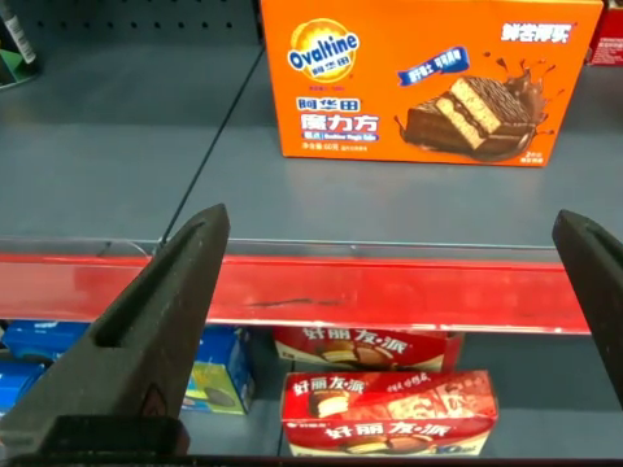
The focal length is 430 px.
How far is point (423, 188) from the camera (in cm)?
27.0
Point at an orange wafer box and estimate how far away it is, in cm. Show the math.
Position in the image: (431, 78)
Edges: (271, 83), (575, 83)
Size in pixels = 575 - 271 = 304 px
Real size ≈ 17.8 cm
Distance from the camera = focal length × real size / size in pixels = 430 × 17.8 / 304 = 25.2 cm
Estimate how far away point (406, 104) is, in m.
0.262
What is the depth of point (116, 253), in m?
0.234
